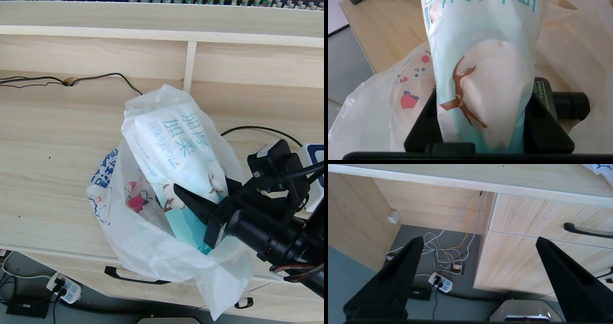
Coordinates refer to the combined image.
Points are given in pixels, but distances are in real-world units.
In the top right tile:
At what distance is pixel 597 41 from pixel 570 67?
0.134 feet

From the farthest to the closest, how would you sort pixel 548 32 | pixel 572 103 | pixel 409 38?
pixel 409 38 > pixel 548 32 > pixel 572 103

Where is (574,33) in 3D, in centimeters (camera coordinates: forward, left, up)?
(19.4, -14.0, 6.2)

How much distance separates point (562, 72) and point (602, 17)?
74mm

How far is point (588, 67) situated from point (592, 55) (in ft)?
0.050

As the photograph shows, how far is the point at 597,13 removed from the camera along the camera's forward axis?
0.546ft

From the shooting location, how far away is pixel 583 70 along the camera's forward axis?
0.587ft

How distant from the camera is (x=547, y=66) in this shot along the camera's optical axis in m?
0.219

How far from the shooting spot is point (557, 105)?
16.4cm

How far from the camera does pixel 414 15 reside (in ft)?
1.531

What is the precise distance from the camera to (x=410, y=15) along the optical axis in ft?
1.551

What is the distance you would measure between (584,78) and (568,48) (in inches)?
1.88

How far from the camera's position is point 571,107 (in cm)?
16.2

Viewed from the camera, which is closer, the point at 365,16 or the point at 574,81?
the point at 574,81

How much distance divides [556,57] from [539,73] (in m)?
0.031

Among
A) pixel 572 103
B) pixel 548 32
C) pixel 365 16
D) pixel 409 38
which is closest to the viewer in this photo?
pixel 572 103

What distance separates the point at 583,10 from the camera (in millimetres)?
179

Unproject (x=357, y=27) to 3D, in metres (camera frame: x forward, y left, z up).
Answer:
(0.507, 0.396, 0.187)

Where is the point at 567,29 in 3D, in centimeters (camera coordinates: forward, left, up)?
(20.3, -13.7, 7.2)

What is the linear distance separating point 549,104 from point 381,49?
0.409 m

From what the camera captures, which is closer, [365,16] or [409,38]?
[409,38]

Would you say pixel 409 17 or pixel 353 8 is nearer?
pixel 409 17

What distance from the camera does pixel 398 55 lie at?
1.157 ft
